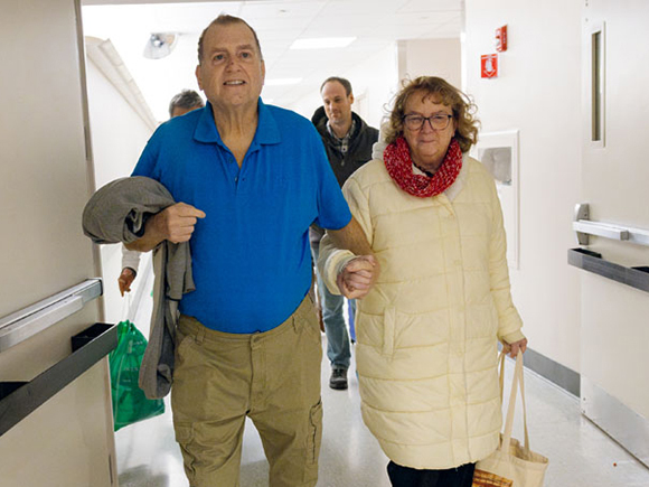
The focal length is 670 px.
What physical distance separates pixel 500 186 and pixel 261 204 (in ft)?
9.70

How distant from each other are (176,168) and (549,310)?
2.79m

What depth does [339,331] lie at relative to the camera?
3.94 metres

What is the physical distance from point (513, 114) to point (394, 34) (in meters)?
4.99

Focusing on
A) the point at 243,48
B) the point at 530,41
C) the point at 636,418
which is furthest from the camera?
the point at 530,41

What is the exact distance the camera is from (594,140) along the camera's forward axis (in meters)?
3.15

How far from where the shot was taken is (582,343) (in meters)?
3.34

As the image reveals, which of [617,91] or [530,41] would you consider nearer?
[617,91]

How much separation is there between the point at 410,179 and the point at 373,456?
5.05ft

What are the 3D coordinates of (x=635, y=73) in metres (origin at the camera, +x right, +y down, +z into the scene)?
(1.28, -0.70, 2.77)

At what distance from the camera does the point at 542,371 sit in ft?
13.1

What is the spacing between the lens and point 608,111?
2.99m

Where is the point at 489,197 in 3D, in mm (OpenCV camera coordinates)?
(507, -141, 2055)

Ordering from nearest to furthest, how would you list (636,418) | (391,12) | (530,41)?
(636,418) → (530,41) → (391,12)

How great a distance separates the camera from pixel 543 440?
122 inches

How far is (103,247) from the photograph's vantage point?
4.37 meters

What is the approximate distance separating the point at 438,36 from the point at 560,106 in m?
5.78

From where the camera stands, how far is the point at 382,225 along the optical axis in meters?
1.96

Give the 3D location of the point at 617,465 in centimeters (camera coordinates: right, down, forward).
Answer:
(123, 93, 282)

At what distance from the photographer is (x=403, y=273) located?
6.34 feet

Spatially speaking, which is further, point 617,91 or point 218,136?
point 617,91

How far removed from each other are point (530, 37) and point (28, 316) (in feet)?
10.9

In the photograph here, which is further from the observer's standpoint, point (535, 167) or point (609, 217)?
point (535, 167)
